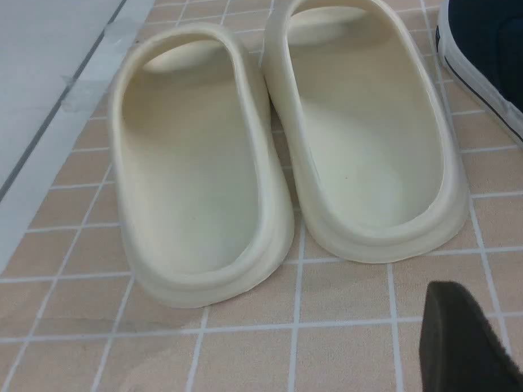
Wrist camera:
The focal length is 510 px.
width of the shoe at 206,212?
9.3 cm.
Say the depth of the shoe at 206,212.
29.7 cm.
